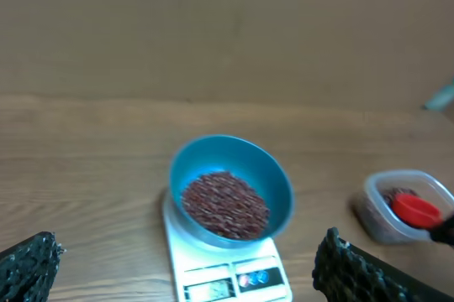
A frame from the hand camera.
**Question:** Which ways, and how much each, should the gripper shift so its fingertips land on the white scale at [223, 275]? Report lengths in cm. Answer in JSON. Count right and down and forward as positive.
**Answer:** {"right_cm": 4.2, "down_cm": 23.5, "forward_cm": 18.2}

**Question:** What's the distance from the claw tips to the blue bowl at [216, 153]? Report lengths in cm. Answer in JSON.
**Answer:** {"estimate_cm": 34.0}

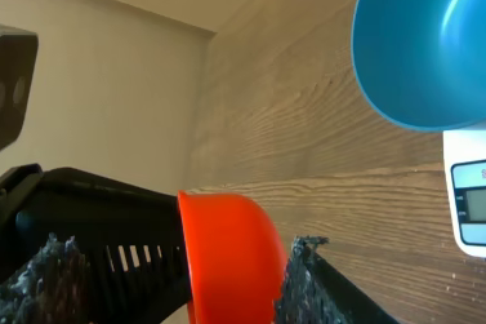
**Question:** Which ways, and how much each, should the gripper shift so its fingertips land on the blue bowl at [481, 0]? Report lengths in cm. Answer in JSON. Positive means right and down and forward.
**Answer:** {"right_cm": 20.2, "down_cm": -2.1, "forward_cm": 22.2}

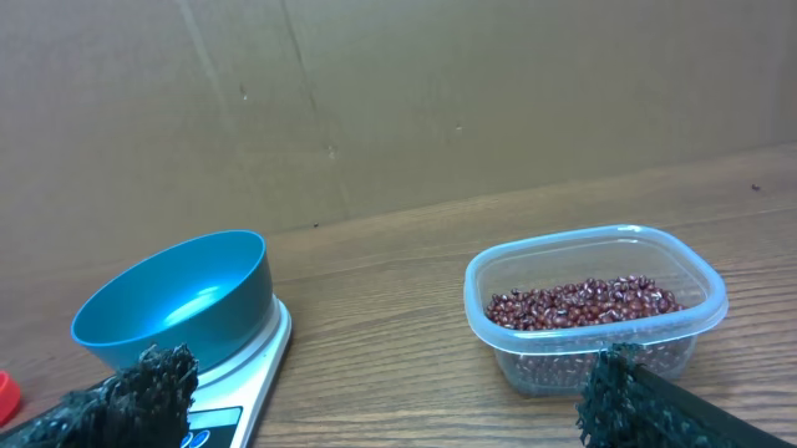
**Question:** Which ways, and how much each, should the gripper shift so its fingertips land on the white scale at [237, 383]? Report lengths in cm. Answer in JSON. Use signs: + is right and down and forward.
**Answer:** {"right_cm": -13.4, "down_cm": 19.3, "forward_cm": 17.9}

